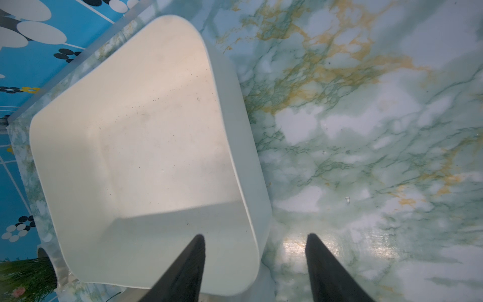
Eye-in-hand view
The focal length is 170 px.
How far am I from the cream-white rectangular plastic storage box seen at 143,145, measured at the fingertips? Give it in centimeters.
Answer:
Looks like 26.1 cm.
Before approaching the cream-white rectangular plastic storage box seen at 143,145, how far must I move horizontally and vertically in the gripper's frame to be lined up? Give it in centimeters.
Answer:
It's 17.9 cm left and 3.3 cm down.
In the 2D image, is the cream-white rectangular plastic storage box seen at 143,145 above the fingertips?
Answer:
Yes.
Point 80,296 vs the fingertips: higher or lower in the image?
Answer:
In the image, point 80,296 appears lower than the fingertips.
